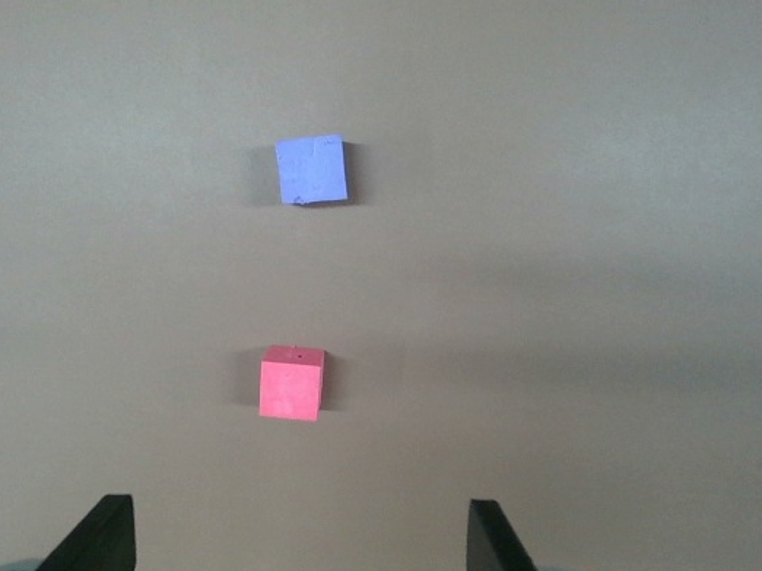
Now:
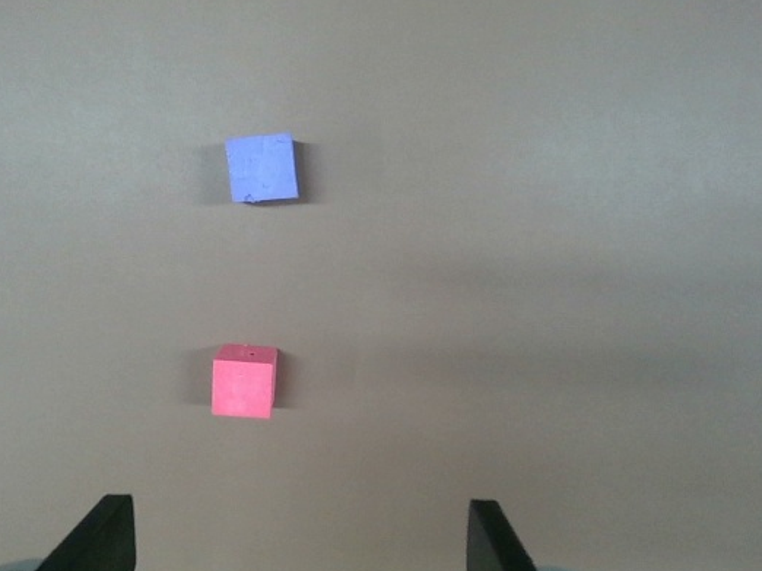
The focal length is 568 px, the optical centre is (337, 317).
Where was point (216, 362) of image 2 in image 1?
[264, 364]
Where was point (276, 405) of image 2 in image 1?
[323, 407]
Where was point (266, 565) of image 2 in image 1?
[310, 567]
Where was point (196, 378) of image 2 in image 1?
[243, 379]
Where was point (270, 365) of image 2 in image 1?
[318, 367]
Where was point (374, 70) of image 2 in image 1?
[425, 69]
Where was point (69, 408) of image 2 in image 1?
[121, 406]
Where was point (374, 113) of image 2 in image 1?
[425, 112]
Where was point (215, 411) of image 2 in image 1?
[262, 412]
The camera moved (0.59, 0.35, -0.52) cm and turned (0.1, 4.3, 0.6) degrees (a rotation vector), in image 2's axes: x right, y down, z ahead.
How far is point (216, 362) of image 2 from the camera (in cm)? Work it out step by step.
Match in image 1: (264, 364)
Lens distortion: small
Corrected for the turn = (264, 364) rotated by (-0.1, -4.3, -0.6) degrees = (221, 367)
Disparity in x = 221 - 216 = 5 px, too small to triangulate
Depth ~ 56.6 cm
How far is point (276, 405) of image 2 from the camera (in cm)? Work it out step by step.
Match in image 1: (323, 407)
Lens distortion: small
Corrected for the turn = (323, 407) rotated by (-0.1, -4.3, -0.6) degrees = (281, 409)
Disparity in x = 281 - 276 = 5 px, too small to triangulate
Depth ~ 63.7 cm
